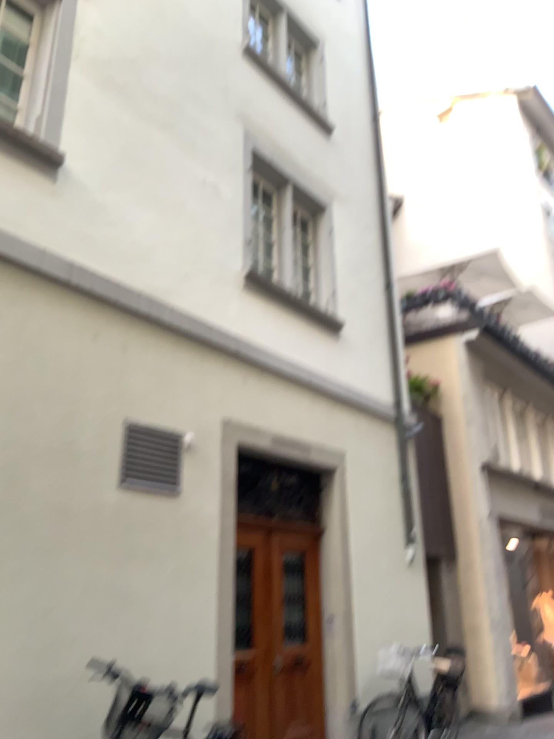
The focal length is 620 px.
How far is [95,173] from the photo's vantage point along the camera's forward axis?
4.96m

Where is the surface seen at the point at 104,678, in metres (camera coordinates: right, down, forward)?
(-1.10, 1.97, 3.94)

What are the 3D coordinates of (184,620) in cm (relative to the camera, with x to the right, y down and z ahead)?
(-70, 189, 466)

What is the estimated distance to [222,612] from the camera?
497 centimetres

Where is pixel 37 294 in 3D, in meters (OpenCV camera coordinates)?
(-1.65, -0.50, 4.27)

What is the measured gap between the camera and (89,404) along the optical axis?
442 cm

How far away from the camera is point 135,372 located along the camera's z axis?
4.82 metres

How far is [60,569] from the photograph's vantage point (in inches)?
155

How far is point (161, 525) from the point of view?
466 cm

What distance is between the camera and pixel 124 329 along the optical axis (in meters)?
4.83

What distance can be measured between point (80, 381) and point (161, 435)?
32.0 inches

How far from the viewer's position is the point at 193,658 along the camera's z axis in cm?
466

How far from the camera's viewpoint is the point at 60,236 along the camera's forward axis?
4.54 metres

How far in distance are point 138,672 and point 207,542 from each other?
1.09 meters
